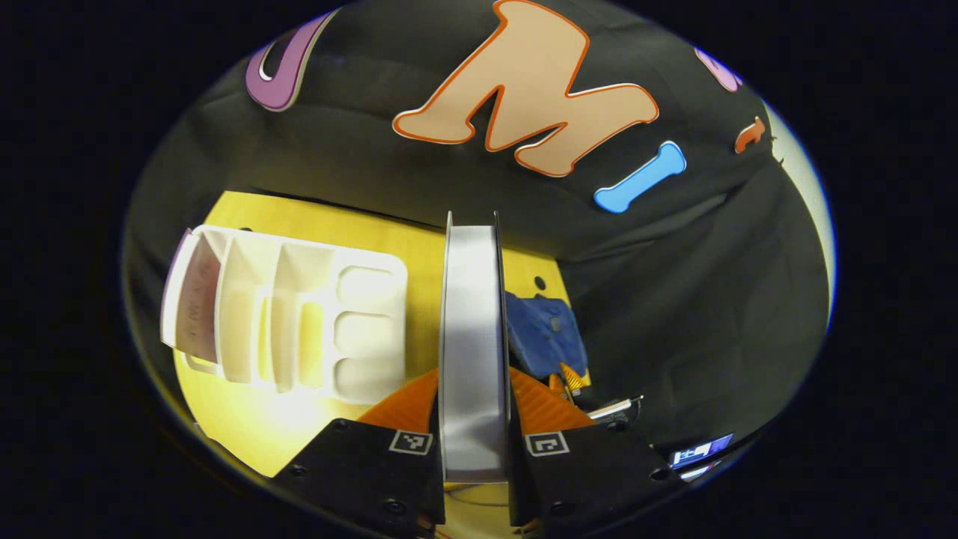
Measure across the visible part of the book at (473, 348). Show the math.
Physical size ≈ 2.9 cm
Endpoints: (439, 348), (506, 348)
Size in pixels = 506 - 439 = 67 px
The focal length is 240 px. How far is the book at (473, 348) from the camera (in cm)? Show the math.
Depth = focal length × physical size / size in pixels = 240 × 2.9 / 67 = 10.4 cm
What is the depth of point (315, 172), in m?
0.311
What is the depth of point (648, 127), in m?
0.245
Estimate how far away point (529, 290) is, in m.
0.687
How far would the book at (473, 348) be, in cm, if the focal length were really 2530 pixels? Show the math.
Depth = focal length × physical size / size in pixels = 2530 × 2.9 / 67 = 109.5 cm
